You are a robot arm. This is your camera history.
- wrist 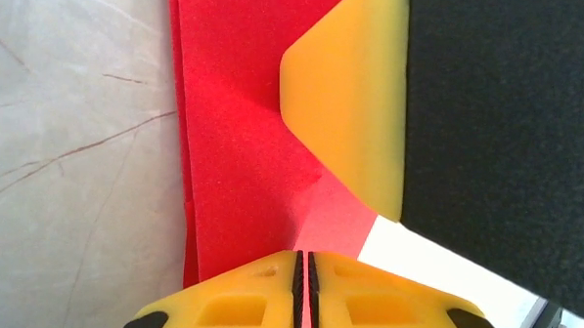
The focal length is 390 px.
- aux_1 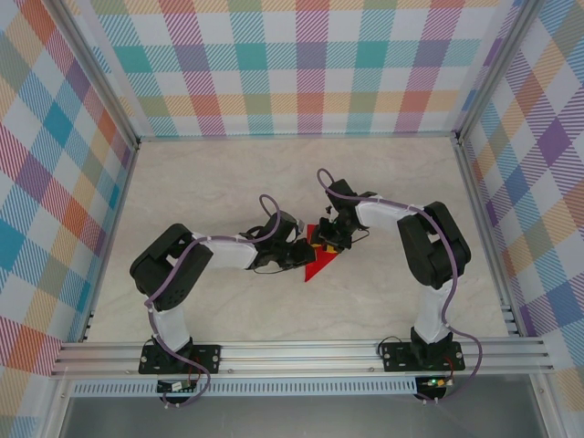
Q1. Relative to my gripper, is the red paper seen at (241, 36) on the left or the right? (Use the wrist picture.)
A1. Left.

